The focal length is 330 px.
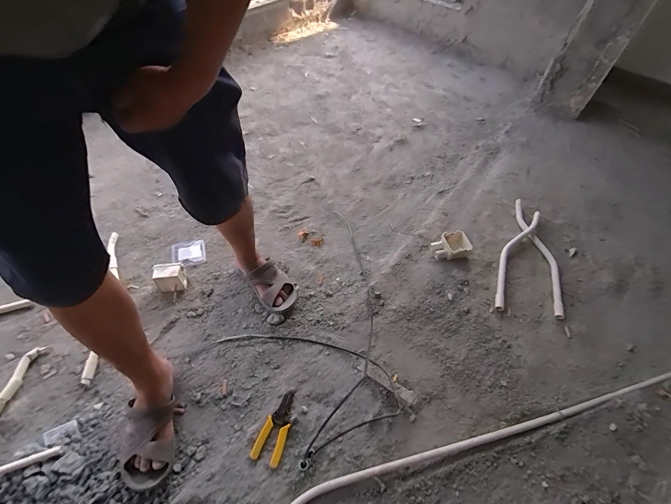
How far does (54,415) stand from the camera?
30.21 inches

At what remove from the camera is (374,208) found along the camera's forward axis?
126.0 centimetres

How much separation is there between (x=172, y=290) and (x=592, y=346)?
1.198m

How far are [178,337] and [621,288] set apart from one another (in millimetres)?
1320

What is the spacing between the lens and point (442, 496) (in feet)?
2.277

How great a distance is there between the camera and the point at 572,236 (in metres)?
1.123

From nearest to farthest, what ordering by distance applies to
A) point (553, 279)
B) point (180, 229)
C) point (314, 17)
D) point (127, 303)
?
point (127, 303) < point (553, 279) < point (180, 229) < point (314, 17)

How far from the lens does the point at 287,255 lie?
3.609 feet

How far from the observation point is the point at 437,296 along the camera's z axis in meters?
0.984

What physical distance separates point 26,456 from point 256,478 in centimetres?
49.7

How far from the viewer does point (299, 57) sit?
6.748 ft

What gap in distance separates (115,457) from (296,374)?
0.430m

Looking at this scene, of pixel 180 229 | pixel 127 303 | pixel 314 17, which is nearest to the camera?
pixel 127 303

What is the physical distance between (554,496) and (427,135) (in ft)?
4.534

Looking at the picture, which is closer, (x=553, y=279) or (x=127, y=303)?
(x=127, y=303)

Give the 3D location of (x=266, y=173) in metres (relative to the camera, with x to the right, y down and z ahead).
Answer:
(-0.281, -0.318, 1.337)

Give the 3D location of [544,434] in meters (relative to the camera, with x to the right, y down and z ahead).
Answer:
(0.484, 0.423, 0.760)

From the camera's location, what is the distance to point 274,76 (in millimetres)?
1880

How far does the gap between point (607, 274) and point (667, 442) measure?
466 mm

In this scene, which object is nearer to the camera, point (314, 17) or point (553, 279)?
point (553, 279)

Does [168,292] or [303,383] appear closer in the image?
[303,383]

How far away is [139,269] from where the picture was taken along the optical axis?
1022 mm

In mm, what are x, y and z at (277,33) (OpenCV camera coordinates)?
(-379, -1430, 2147)
